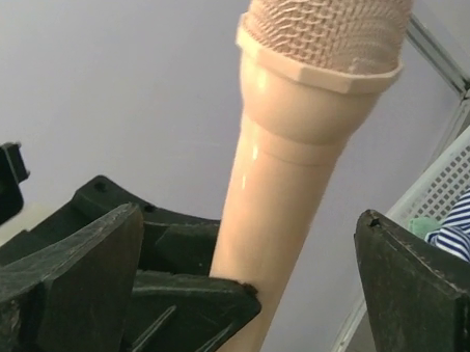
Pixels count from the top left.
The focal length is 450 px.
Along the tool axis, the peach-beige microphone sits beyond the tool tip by 2.2 cm.
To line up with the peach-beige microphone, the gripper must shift right.
